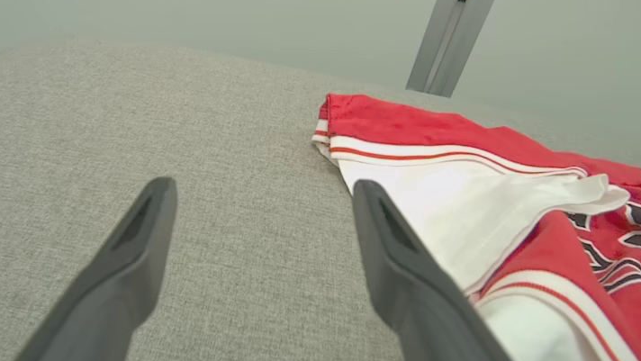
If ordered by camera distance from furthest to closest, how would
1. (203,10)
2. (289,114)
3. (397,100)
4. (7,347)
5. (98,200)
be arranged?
(203,10) → (397,100) → (289,114) → (98,200) → (7,347)

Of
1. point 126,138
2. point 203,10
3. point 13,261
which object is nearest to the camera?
point 13,261

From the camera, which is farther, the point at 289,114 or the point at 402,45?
the point at 402,45

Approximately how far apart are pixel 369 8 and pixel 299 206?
54.5cm

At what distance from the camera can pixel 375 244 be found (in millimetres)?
89

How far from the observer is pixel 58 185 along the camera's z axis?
9.32 inches

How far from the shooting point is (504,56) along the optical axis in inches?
29.55

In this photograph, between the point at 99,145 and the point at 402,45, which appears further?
the point at 402,45

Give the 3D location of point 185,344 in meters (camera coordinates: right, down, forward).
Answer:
(-0.058, 0.071, 0.185)

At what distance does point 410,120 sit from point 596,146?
0.20 m

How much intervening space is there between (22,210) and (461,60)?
27.62 inches

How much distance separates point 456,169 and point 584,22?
566 mm

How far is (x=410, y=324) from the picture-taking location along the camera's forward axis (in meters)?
0.08

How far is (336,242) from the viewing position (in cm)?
24.9

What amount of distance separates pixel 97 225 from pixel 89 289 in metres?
0.17

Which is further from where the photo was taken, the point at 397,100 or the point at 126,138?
the point at 397,100

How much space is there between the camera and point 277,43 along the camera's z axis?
0.75 m

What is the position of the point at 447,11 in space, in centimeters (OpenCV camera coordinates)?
(19.8, -26.8, 72.1)

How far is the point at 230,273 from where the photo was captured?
0.22m

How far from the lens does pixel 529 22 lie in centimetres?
71.8

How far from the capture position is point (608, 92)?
2.567ft

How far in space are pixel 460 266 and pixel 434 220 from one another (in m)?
0.04

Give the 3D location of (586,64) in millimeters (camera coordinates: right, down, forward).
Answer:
(419, -186, 756)
